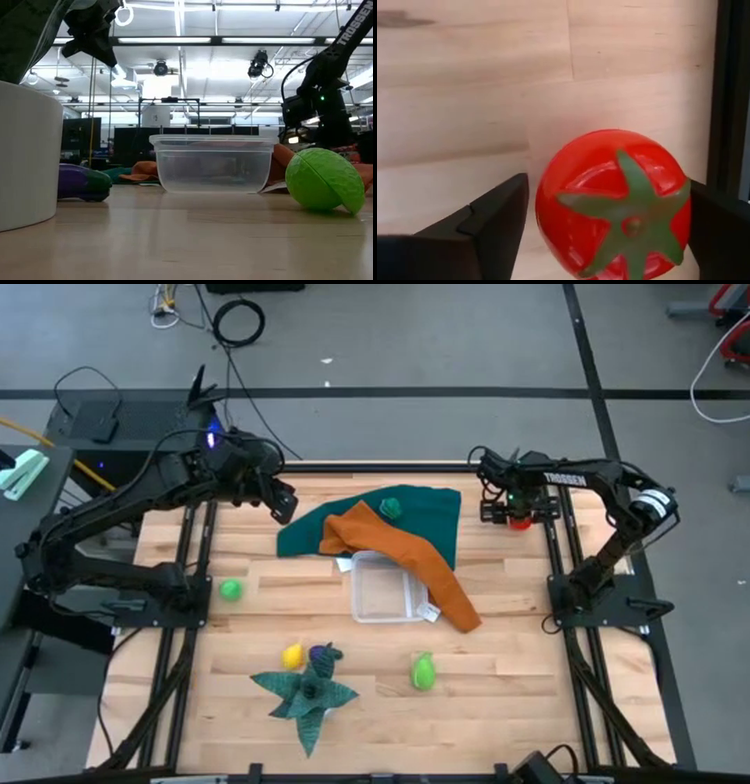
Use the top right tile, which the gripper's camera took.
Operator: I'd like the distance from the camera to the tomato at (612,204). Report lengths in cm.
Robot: Depth: 7.4 cm.
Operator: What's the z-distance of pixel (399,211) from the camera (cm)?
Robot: About 10.7 cm from the camera.
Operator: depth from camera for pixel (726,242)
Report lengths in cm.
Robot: I'd say 7.3 cm.
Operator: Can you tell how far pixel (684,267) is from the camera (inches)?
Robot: I'd estimate 6.0 in.
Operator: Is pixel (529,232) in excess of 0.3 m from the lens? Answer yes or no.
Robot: No
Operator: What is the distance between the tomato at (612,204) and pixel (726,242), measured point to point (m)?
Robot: Roughly 0.036 m.
